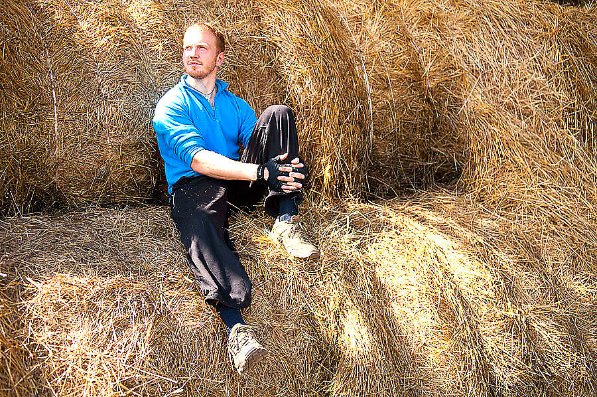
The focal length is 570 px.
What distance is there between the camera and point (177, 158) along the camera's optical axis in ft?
6.31

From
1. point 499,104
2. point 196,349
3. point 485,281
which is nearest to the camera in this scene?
point 196,349

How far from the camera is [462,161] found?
95.3 inches

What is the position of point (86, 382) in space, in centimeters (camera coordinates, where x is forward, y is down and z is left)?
(151, 49, 56)

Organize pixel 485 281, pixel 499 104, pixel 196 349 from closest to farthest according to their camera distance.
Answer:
pixel 196 349
pixel 485 281
pixel 499 104

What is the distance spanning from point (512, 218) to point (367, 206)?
0.56m

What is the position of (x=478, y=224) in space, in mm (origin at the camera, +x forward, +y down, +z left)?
(2133, 95, -673)

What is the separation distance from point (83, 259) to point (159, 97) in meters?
0.65

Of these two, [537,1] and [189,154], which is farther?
[537,1]

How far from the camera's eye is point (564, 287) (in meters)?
1.95

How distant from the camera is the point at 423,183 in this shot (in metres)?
2.46

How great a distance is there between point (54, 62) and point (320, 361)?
4.34ft

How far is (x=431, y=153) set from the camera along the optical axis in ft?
7.95

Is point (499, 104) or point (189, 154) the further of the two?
point (499, 104)

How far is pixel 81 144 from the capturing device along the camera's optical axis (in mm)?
1961

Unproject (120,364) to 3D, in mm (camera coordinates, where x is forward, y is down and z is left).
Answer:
(1537, 447, 479)

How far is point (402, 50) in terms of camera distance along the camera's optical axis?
2324 mm

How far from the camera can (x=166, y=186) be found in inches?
83.7

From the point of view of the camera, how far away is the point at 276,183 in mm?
1841

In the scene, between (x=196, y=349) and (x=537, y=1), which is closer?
(x=196, y=349)

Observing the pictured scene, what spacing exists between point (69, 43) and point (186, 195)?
66cm

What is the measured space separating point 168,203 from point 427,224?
0.96m

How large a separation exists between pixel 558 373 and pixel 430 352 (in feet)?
1.36
